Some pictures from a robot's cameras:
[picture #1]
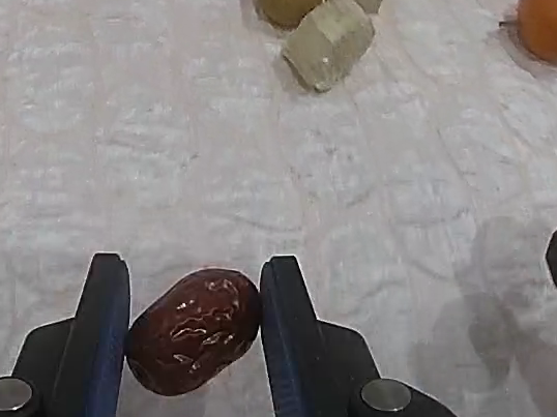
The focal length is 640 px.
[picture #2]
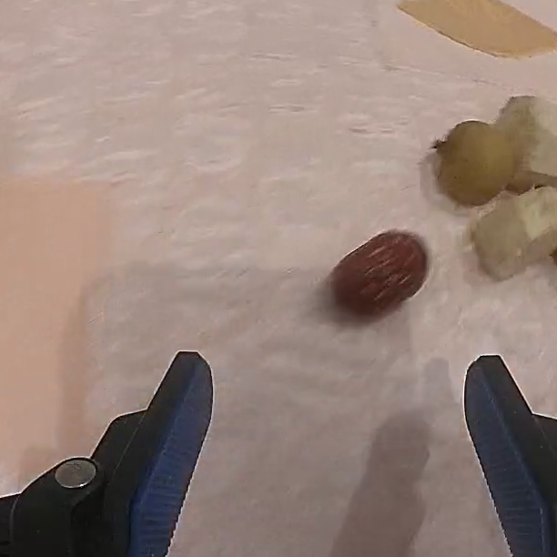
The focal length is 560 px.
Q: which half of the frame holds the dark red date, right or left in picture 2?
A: right
